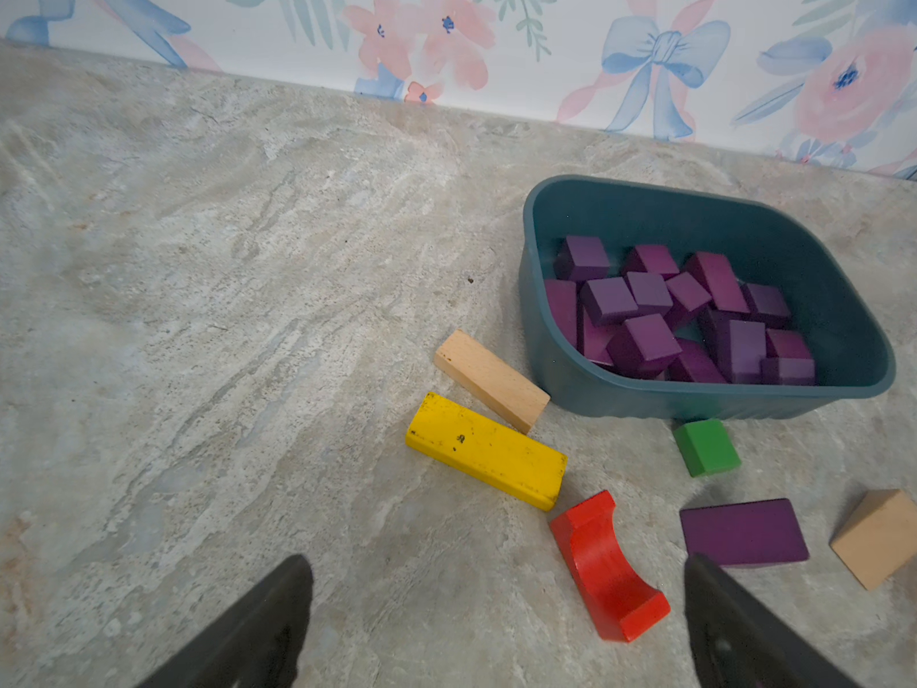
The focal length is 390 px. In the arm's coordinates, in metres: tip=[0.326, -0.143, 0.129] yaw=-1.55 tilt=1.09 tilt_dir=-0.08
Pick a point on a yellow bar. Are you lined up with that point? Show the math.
Yellow bar: at (485, 449)
Going straight down, the gripper lands at: (453, 601)
Offset right in the image: about 0.011 m
Offset up in the image: about 0.067 m
Image right, in the arm's axes = (cos(yaw), sin(yaw)) = (cos(-1.55), sin(-1.55)) = (0.021, -1.000)
Image up, in the arm's axes = (-sin(yaw), cos(yaw)) = (1.000, 0.021)
Move = offset right * image right + offset up * image up = 0.011 * (0.021, -1.000) + 0.067 * (1.000, 0.021) = (0.067, -0.010) m
New position = tip + move = (0.326, -0.143) + (0.067, -0.010) = (0.393, -0.153) m
Length of the move = sqrt(0.067^2 + (-0.010)^2) = 0.068 m
Lined up (within 0.02 m)? 0.068 >= 0.02, so no
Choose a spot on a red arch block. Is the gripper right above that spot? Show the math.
Red arch block: at (606, 566)
Going straight down, the gripper lands at: (453, 601)
Offset right in the image: about 0.077 m
Offset up in the image: about 0.013 m
Image right, in the arm's axes = (cos(yaw), sin(yaw)) = (cos(-1.55), sin(-1.55)) = (0.021, -1.000)
Image up, in the arm's axes = (-sin(yaw), cos(yaw)) = (1.000, 0.021)
Move = offset right * image right + offset up * image up = 0.077 * (0.021, -1.000) + 0.013 * (1.000, 0.021) = (0.015, -0.077) m
New position = tip + move = (0.326, -0.143) + (0.015, -0.077) = (0.341, -0.220) m
Length of the move = sqrt(0.015^2 + (-0.077)^2) = 0.078 m
Lined up (within 0.02 m)? 0.078 >= 0.02, so no
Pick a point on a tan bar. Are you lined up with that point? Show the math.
Tan bar: at (490, 382)
Going straight down, the gripper lands at: (453, 601)
Offset right in the image: about 0.014 m
Offset up in the image: about 0.107 m
Image right, in the arm's axes = (cos(yaw), sin(yaw)) = (cos(-1.55), sin(-1.55)) = (0.021, -1.000)
Image up, in the arm's axes = (-sin(yaw), cos(yaw)) = (1.000, 0.021)
Move = offset right * image right + offset up * image up = 0.014 * (0.021, -1.000) + 0.107 * (1.000, 0.021) = (0.107, -0.012) m
New position = tip + move = (0.326, -0.143) + (0.107, -0.012) = (0.433, -0.155) m
Length of the move = sqrt(0.107^2 + (-0.012)^2) = 0.108 m
Lined up (within 0.02 m)? 0.108 >= 0.02, so no
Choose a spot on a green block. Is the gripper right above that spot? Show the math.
Green block: at (706, 446)
Going straight down, the gripper lands at: (453, 601)
Offset right in the image: about 0.155 m
Offset up in the image: about 0.079 m
Image right, in the arm's axes = (cos(yaw), sin(yaw)) = (cos(-1.55), sin(-1.55)) = (0.021, -1.000)
Image up, in the arm's axes = (-sin(yaw), cos(yaw)) = (1.000, 0.021)
Move = offset right * image right + offset up * image up = 0.155 * (0.021, -1.000) + 0.079 * (1.000, 0.021) = (0.082, -0.153) m
New position = tip + move = (0.326, -0.143) + (0.082, -0.153) = (0.408, -0.296) m
Length of the move = sqrt(0.082^2 + (-0.153)^2) = 0.174 m
Lined up (within 0.02 m)? 0.174 >= 0.02, so no
